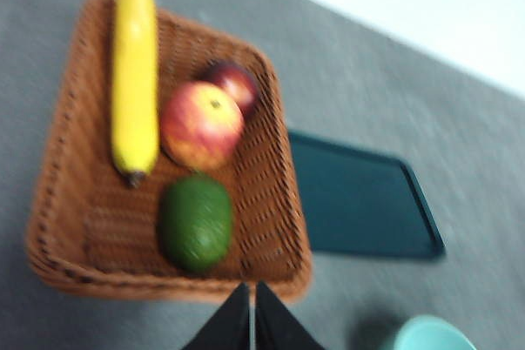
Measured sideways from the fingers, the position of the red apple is 0.04 m to the left.
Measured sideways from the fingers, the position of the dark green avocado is 0.04 m to the left.
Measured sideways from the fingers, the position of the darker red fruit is 0.02 m to the left.
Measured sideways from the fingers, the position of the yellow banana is 0.10 m to the left.
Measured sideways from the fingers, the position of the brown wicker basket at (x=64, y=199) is 0.12 m to the left.
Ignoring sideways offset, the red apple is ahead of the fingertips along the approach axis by 0.22 m.
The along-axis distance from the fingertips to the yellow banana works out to 0.24 m.
